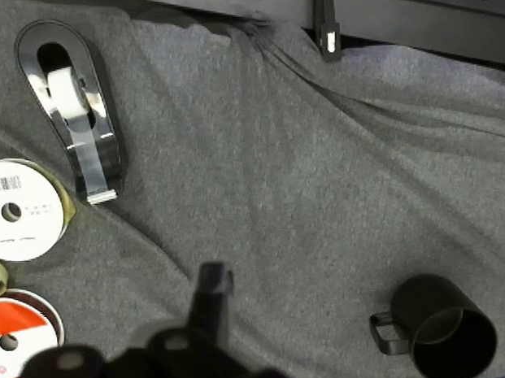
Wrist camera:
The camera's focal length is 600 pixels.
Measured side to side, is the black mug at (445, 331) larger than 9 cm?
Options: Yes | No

Yes

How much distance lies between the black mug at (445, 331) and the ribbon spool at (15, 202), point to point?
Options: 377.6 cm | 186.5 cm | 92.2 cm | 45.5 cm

45.5 cm

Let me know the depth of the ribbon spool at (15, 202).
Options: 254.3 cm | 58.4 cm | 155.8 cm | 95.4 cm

58.4 cm

